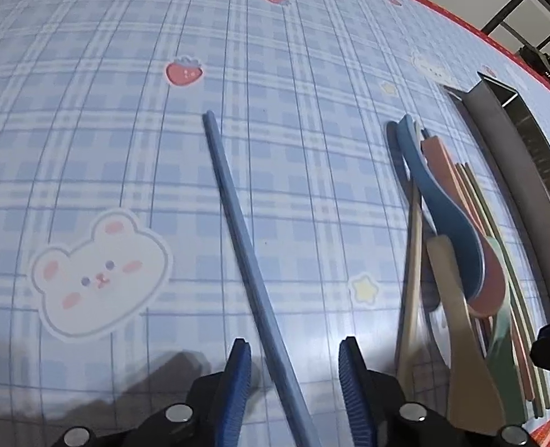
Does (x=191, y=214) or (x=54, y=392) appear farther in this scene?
(x=191, y=214)

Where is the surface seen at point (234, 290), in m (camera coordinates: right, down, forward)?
(-0.019, 0.031, 0.158)

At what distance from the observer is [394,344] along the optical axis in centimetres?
17.2

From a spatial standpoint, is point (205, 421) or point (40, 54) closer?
point (205, 421)

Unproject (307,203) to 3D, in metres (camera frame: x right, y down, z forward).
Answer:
(0.018, -0.011, 0.193)

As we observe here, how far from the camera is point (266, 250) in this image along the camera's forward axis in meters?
0.17

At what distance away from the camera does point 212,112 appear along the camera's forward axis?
0.643 ft

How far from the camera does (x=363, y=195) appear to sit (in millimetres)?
210

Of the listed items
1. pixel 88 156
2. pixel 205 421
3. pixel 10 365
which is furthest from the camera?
pixel 88 156

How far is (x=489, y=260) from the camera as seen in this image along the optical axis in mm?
187

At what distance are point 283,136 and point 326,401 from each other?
154mm

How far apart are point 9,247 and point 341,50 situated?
0.955ft

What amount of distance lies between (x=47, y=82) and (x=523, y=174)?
0.40 metres

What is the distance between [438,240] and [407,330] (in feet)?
0.21

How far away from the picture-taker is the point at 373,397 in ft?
0.26

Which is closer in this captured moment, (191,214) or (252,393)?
(252,393)

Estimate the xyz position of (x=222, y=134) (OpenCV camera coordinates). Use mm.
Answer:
(-31, -53, 196)

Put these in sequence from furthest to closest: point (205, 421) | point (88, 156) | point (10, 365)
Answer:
point (88, 156), point (10, 365), point (205, 421)

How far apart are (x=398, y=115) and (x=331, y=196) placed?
120 mm

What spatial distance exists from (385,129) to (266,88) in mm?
95

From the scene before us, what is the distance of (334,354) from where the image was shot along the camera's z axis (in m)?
0.16

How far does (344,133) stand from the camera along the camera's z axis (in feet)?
0.75

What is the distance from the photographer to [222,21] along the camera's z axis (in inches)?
9.74
